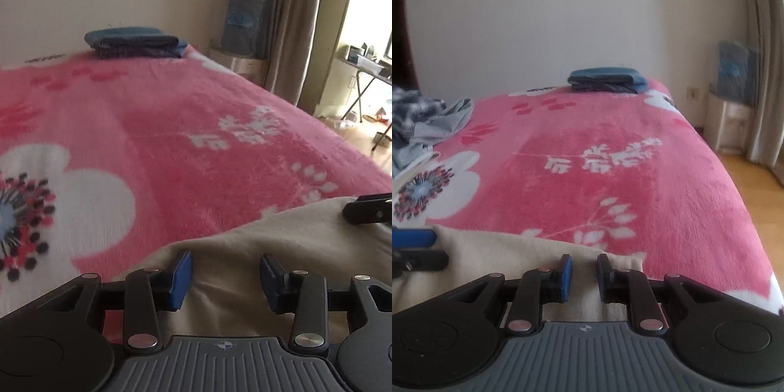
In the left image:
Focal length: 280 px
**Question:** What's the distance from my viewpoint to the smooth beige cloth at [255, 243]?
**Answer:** 150 millimeters.

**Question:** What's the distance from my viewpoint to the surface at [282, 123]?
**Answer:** 391 millimeters.

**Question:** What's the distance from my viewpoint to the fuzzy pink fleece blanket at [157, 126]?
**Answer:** 348 millimeters.

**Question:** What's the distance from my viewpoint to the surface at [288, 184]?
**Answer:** 279 millimeters.

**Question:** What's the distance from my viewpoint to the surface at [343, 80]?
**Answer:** 1710 millimeters.

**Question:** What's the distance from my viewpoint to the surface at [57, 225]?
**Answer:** 210 millimeters.

